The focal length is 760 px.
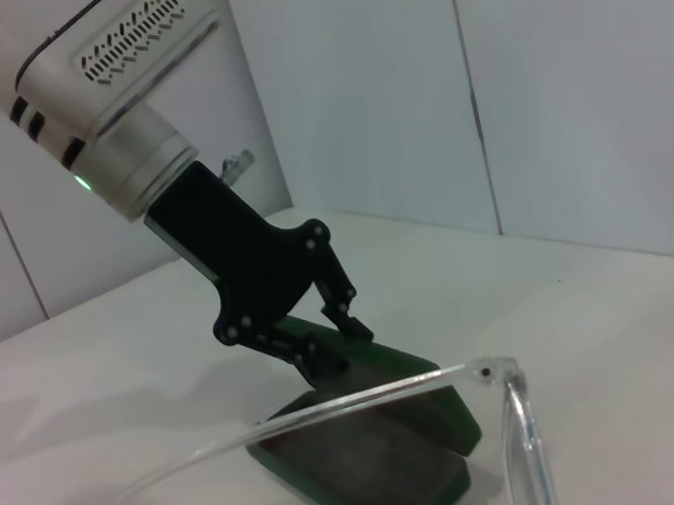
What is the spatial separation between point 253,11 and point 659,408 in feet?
2.431

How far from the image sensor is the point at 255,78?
1.103 m

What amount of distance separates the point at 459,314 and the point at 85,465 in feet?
1.139

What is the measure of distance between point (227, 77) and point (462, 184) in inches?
16.83

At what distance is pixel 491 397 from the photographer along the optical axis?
0.572 meters

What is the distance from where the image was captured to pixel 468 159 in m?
0.834

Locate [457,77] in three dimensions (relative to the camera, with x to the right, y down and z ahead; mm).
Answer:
(125, -180, 789)

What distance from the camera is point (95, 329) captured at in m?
0.929

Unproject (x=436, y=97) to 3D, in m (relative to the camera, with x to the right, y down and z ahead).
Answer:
(0.107, -0.167, 0.825)

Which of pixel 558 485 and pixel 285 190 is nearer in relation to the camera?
pixel 558 485

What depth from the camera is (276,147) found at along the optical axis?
3.770 feet

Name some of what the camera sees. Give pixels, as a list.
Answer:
- clear glasses [491,394]
- case [365,465]

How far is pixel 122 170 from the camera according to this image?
17.26 inches

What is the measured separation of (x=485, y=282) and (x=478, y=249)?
0.283 feet

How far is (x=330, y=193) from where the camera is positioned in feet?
3.586

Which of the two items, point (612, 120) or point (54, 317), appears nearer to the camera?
point (612, 120)

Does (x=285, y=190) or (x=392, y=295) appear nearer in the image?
(x=392, y=295)

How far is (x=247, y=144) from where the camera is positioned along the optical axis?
116.2 centimetres
